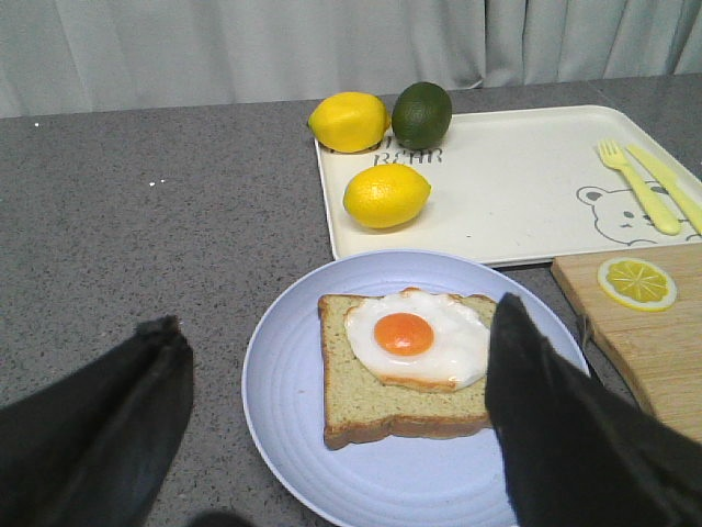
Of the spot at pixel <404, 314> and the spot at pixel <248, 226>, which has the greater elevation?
the spot at pixel <404, 314>
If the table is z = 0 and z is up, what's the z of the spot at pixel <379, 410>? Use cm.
about 2.3 centimeters
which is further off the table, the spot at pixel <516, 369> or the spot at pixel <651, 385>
the spot at pixel <516, 369>
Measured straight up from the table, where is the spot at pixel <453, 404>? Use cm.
about 2.4 centimeters
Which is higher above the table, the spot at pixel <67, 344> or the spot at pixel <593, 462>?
the spot at pixel <593, 462>
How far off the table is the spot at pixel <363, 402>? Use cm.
about 2.3 centimeters
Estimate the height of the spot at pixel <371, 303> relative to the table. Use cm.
about 3.0 centimeters
